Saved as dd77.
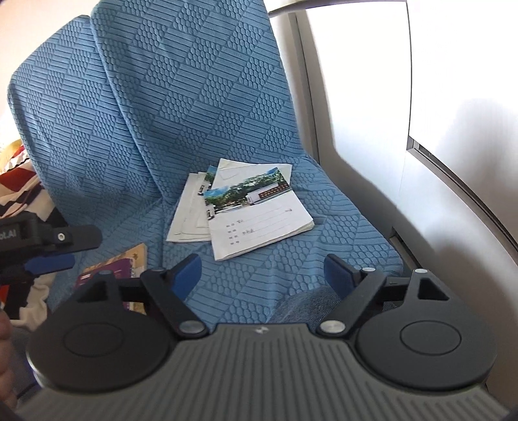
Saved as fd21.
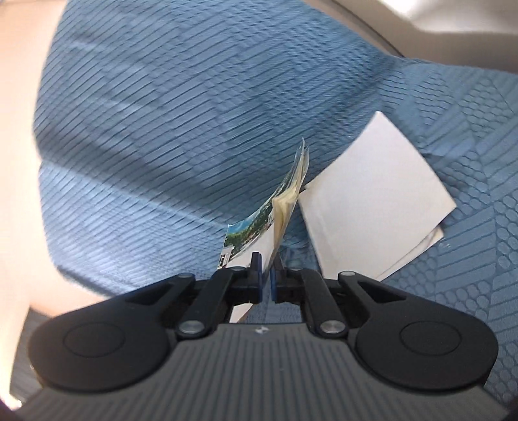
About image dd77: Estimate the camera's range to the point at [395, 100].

312 millimetres.

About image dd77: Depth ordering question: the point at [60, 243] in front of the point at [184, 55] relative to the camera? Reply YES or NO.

YES.

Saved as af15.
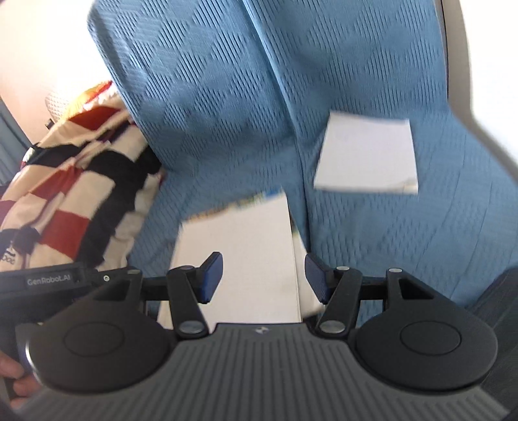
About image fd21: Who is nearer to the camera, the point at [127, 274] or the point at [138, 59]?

The point at [138, 59].

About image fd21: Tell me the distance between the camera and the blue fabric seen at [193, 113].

293 millimetres.

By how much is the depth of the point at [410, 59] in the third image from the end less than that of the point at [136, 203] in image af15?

282 millimetres.

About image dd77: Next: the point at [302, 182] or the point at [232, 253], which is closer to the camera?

The point at [232, 253].

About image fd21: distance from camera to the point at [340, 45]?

268 millimetres.

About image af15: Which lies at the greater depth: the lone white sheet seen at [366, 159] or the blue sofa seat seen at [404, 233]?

The lone white sheet.

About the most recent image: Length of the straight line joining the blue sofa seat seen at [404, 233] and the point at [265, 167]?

291 millimetres.

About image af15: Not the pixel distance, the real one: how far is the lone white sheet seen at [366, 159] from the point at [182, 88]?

400 millimetres.

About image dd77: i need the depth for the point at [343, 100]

464 millimetres.

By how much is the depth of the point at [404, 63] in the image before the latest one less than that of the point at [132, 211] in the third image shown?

237 millimetres.

